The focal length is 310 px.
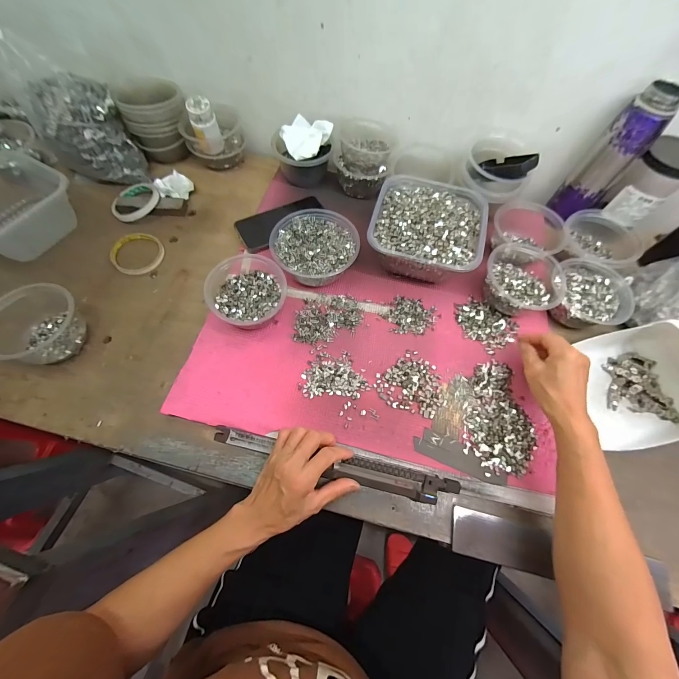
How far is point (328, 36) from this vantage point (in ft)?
1.569

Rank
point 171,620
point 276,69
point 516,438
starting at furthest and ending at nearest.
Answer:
point 276,69 > point 516,438 > point 171,620

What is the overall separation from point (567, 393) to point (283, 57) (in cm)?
65.0

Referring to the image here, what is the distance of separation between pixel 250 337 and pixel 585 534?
45.3 centimetres

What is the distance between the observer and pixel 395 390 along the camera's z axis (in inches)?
17.25

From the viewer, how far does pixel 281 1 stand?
45.7 cm

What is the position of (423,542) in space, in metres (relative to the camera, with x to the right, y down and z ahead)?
(0.144, 0.348, 0.534)

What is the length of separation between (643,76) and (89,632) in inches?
35.76

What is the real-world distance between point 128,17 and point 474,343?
0.816m

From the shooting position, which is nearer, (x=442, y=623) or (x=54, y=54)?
(x=442, y=623)

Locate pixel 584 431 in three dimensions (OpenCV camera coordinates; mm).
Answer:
(266, 100, 338)

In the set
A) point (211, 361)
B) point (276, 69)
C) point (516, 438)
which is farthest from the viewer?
point (276, 69)

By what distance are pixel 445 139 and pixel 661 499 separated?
638 mm

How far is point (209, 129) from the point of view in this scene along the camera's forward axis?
0.553m

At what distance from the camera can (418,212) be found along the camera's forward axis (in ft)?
1.562

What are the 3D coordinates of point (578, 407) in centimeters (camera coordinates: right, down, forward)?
(27.1, 7.7, 35.3)

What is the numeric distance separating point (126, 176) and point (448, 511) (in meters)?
0.785

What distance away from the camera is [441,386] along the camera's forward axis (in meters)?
0.444

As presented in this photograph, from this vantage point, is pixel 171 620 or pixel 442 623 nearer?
pixel 171 620

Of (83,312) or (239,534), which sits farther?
(83,312)

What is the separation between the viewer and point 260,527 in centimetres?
34.9

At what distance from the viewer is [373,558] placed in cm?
96.6

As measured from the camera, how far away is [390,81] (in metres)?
0.516
